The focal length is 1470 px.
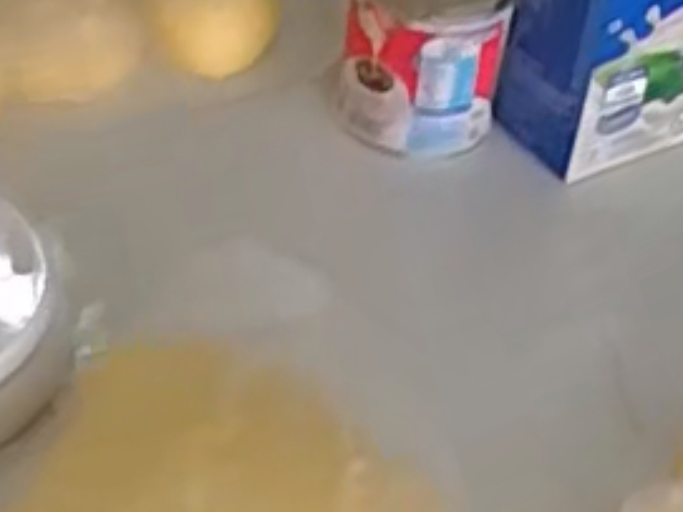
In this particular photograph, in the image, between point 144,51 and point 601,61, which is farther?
point 144,51

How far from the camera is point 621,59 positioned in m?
0.630

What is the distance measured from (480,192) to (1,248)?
232 millimetres

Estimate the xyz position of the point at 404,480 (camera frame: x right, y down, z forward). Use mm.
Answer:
(20, 72, 482)

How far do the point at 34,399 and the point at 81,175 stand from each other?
7.09 inches

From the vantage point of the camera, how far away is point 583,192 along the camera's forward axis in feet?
2.263

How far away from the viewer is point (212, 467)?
46.6 centimetres

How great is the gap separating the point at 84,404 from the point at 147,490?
62 millimetres

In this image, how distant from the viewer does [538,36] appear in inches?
25.03

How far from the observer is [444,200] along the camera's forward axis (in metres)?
0.690

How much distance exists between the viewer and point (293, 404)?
491 mm

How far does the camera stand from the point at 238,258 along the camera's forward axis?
0.569 metres

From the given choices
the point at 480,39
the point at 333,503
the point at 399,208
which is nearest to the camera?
the point at 333,503

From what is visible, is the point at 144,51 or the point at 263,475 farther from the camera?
the point at 144,51

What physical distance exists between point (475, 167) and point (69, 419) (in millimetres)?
253

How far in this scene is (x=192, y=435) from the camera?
18.87 inches

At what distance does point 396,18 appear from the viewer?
2.021 feet

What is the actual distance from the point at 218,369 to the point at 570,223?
0.812 feet

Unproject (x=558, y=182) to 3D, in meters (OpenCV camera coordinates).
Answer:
(0.098, -0.034, 0.685)

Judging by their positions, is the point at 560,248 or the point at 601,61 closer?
the point at 601,61

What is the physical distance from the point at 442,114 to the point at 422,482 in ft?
0.713

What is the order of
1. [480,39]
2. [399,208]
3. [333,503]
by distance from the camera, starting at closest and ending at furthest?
[333,503] < [480,39] < [399,208]

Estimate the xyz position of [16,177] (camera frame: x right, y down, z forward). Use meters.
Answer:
(-0.154, -0.037, 0.683)
